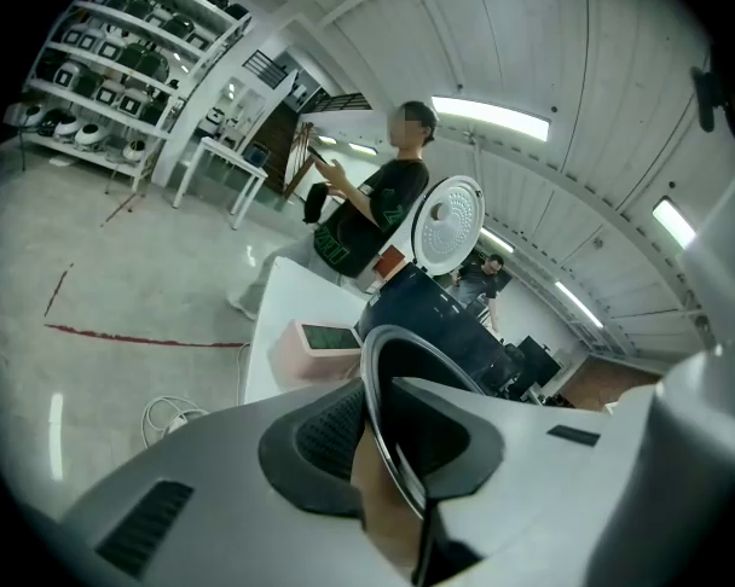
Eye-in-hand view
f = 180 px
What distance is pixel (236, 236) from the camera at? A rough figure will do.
179 cm
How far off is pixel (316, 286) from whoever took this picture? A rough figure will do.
49 cm
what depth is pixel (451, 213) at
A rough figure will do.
40 cm
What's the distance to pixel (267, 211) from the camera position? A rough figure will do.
254 cm
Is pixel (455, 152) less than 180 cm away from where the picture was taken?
Nope
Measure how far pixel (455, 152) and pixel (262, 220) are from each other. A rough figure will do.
321 cm
